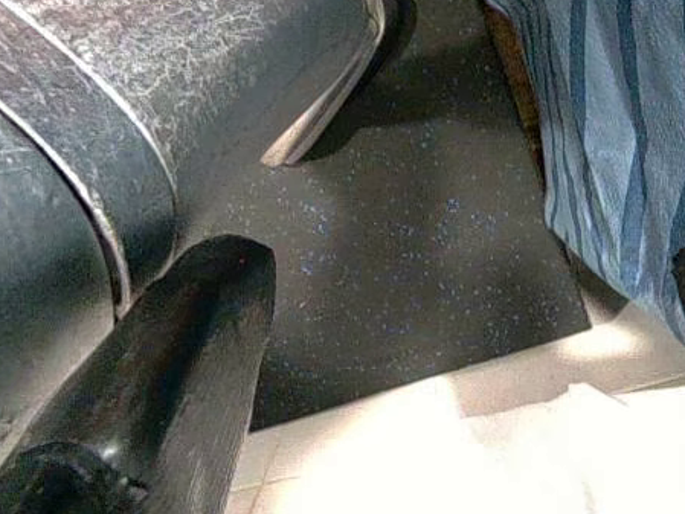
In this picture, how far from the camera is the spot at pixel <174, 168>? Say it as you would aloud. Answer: nine centimetres
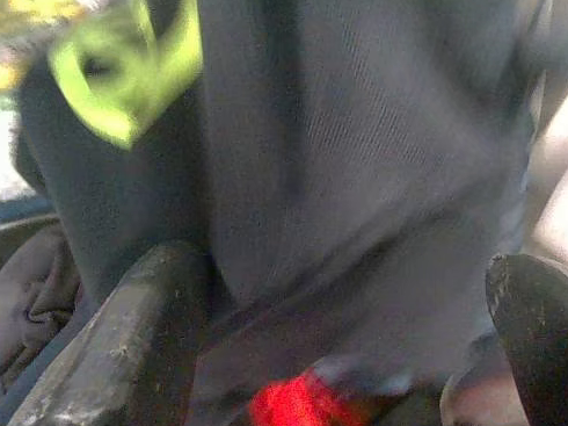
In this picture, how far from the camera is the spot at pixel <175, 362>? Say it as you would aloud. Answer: eight centimetres
